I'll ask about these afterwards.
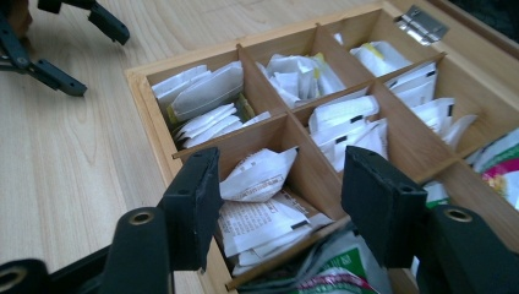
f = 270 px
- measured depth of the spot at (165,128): 151 mm
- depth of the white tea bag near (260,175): 161 mm
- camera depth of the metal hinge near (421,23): 218 mm
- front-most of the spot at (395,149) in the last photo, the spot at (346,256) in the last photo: the spot at (346,256) in the last photo
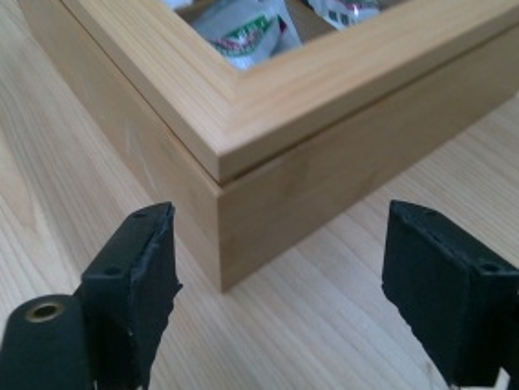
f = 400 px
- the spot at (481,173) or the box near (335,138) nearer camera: the box near (335,138)
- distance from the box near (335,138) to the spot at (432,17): 57 mm
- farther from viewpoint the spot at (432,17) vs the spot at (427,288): the spot at (432,17)
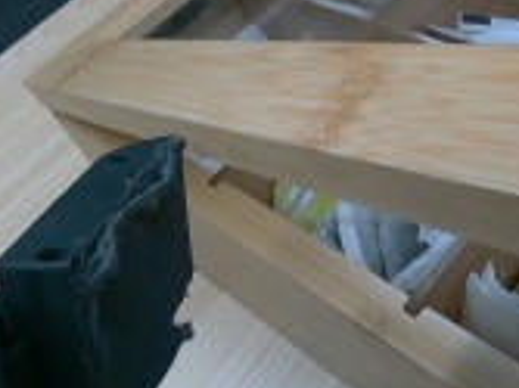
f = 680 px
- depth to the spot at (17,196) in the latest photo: 334 mm
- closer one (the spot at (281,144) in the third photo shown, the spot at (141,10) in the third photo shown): the spot at (281,144) in the third photo shown
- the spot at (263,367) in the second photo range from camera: 155 mm
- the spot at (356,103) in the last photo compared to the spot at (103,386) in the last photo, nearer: the spot at (103,386) in the last photo
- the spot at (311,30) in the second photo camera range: 162 mm
